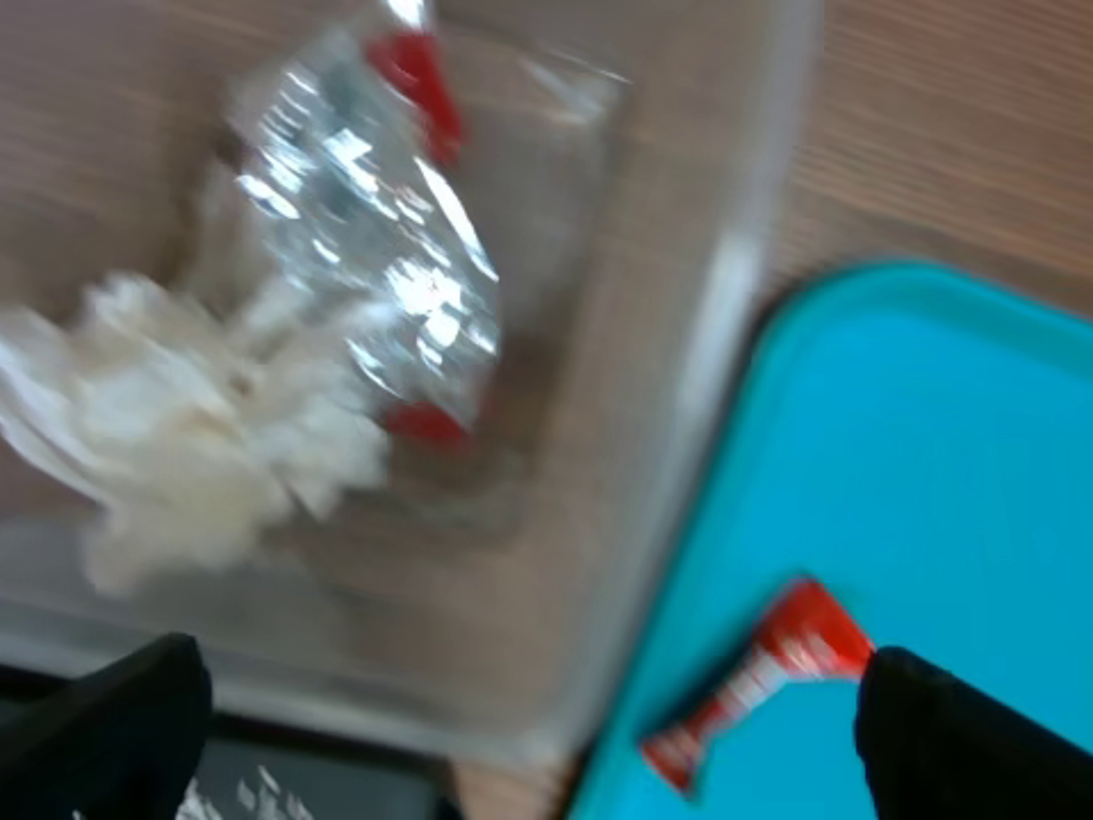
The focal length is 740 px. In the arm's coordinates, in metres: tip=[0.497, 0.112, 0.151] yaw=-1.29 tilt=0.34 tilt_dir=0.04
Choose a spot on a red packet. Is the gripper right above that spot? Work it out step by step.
Red packet: at (809, 645)
Spot straight below the gripper: (494, 454)
Offset right in the image: about 0.104 m
Offset up in the image: about -0.062 m
Image right, in the arm's axes = (cos(yaw), sin(yaw)) = (cos(-1.29), sin(-1.29)) = (0.277, -0.961)
Image up, in the arm's axes = (-sin(yaw), cos(yaw)) = (0.961, 0.277)
Move = offset right * image right + offset up * image up = 0.104 * (0.277, -0.961) + (-0.062) * (0.961, 0.277) = (-0.031, -0.117) m
Target = tip + move = (0.497, 0.112) + (-0.031, -0.117) = (0.466, -0.005) m
Distance to move = sqrt((-0.031)^2 + (-0.117)^2) = 0.121 m
Lined up (within 0.02 m)? 0.121 >= 0.02, so no
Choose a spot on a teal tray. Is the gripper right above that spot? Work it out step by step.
Teal tray: at (984, 463)
Spot straight below the gripper: (494, 454)
Offset right in the image: about 0.172 m
Offset up in the image: about -0.005 m
Image right, in the arm's axes = (cos(yaw), sin(yaw)) = (cos(-1.29), sin(-1.29)) = (0.277, -0.961)
Image up, in the arm's axes = (-sin(yaw), cos(yaw)) = (0.961, 0.277)
Move = offset right * image right + offset up * image up = 0.172 * (0.277, -0.961) + (-0.005) * (0.961, 0.277) = (0.043, -0.167) m
Target = tip + move = (0.497, 0.112) + (0.043, -0.167) = (0.540, -0.055) m
Distance to move = sqrt(0.043^2 + (-0.167)^2) = 0.172 m
Lined up (within 0.02 m)? 0.172 >= 0.02, so no
